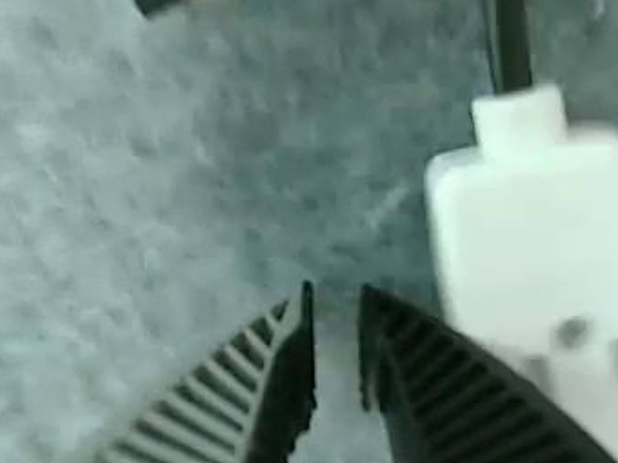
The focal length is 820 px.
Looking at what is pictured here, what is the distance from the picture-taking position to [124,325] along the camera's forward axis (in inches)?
4.72

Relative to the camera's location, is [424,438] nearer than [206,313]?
Yes

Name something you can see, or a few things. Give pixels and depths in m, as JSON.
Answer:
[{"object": "white outlet socket", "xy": [573, 282], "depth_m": 0.100}]

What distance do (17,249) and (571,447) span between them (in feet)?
0.25

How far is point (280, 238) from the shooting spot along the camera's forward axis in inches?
4.48

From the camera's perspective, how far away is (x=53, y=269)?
11.8 cm

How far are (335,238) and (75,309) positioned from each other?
3.7cm

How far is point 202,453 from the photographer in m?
0.09

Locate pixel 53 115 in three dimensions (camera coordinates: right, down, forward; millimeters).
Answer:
(-33, -15, 111)

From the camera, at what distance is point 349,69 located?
106mm

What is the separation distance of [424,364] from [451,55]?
3.9cm

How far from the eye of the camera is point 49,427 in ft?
0.41

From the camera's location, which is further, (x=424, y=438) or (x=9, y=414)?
(x=9, y=414)

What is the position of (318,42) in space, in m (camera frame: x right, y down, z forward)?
(0.001, -0.024, 0.105)

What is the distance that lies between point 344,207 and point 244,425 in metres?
0.03

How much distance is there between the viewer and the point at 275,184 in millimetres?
111

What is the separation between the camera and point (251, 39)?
106 mm

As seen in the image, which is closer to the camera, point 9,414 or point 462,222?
point 462,222
